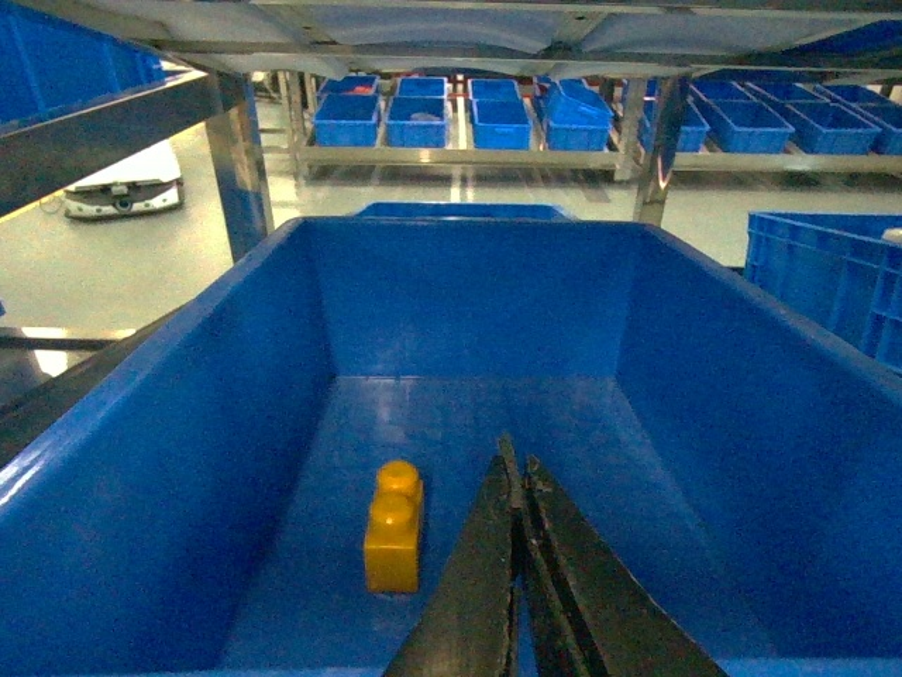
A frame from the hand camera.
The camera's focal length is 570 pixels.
Question: Is the orange-yellow brick small enough across to fit a 15 millimeters opening?
Answer: no

Question: How far is the orange-yellow brick from where the picture was taken? (Unit: mm)
Answer: 333 millimeters

Question: How long is the orange-yellow brick physically? (Unit: mm)
Answer: 81 millimeters

